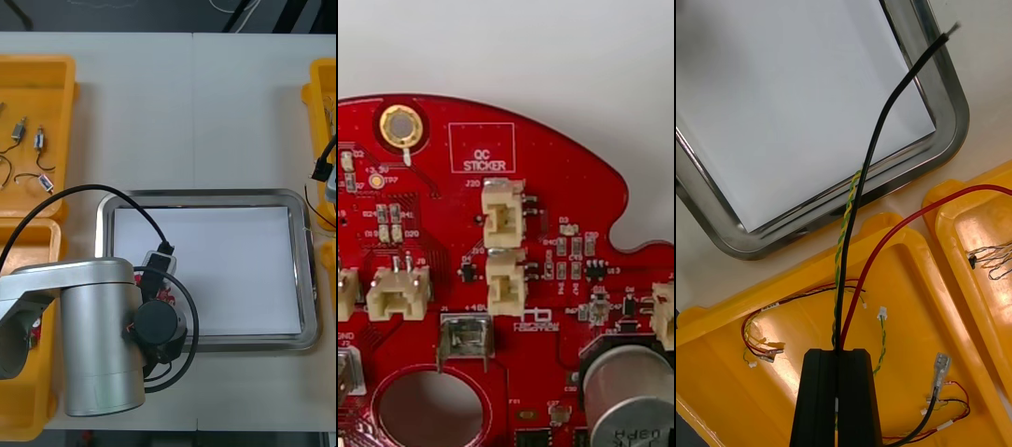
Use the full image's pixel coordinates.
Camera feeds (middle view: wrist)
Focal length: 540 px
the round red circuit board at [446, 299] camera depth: 9cm
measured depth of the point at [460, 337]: 10cm
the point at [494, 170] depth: 9cm
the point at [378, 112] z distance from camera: 8cm
